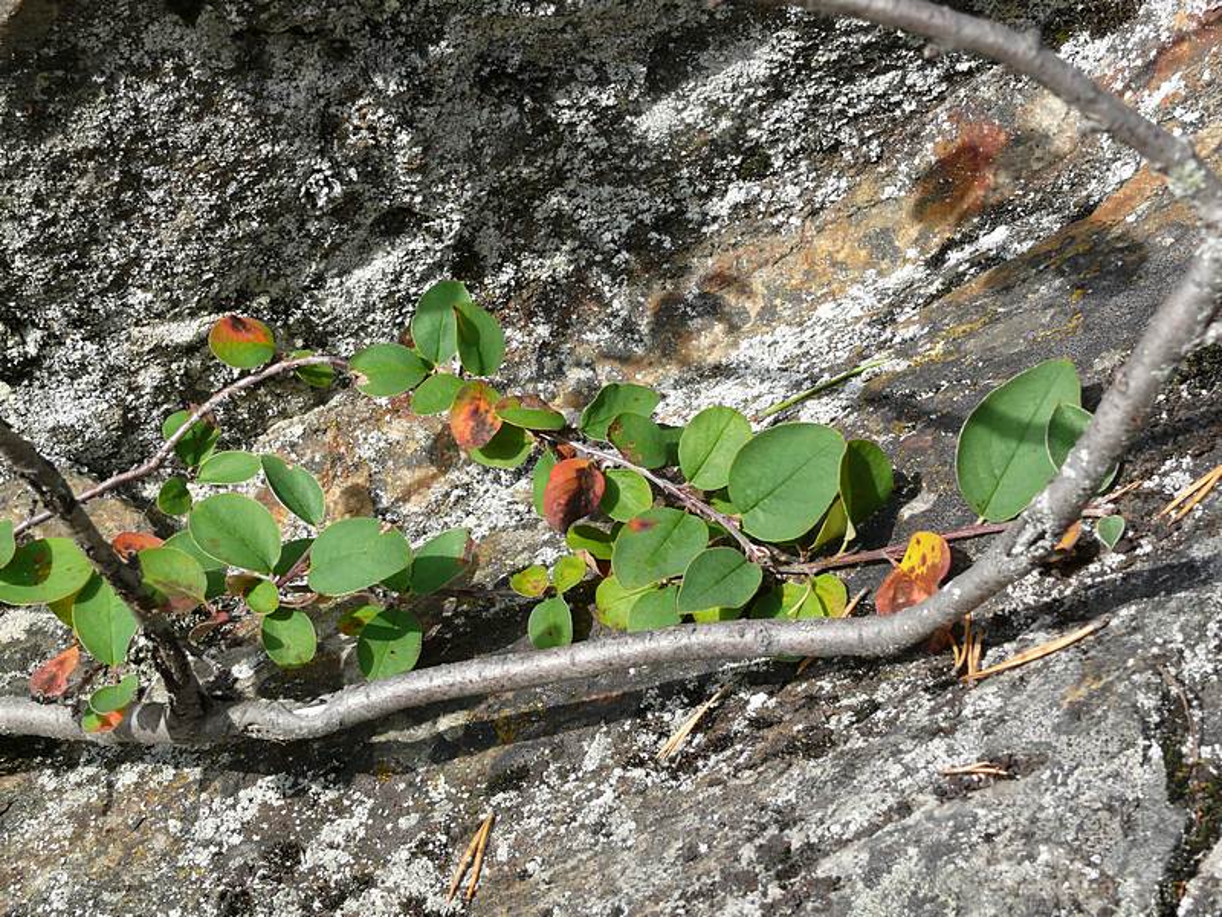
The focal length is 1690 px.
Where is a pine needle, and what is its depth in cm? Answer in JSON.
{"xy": [1034, 653], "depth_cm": 39.0}
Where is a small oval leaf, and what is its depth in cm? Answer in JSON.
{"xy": [356, 557], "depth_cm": 44.6}
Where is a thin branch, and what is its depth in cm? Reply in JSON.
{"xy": [185, 430], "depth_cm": 48.4}
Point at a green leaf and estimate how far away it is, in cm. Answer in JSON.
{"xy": [1013, 440], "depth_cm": 41.9}
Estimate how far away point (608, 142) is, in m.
0.497
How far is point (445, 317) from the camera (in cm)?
47.4
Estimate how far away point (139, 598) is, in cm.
42.6
